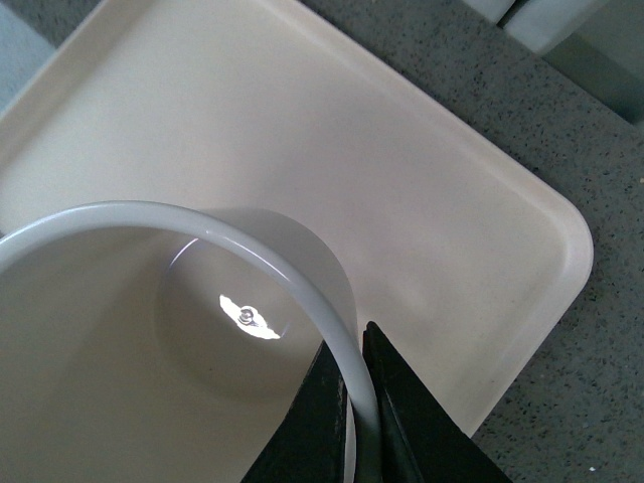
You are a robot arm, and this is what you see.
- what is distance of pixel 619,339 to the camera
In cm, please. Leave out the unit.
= 21.6
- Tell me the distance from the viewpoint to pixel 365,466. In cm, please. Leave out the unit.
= 7.3
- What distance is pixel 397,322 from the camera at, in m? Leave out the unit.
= 0.216
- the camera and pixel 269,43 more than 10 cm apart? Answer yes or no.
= yes
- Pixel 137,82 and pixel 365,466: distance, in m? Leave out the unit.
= 0.238
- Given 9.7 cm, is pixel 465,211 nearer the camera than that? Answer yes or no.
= no
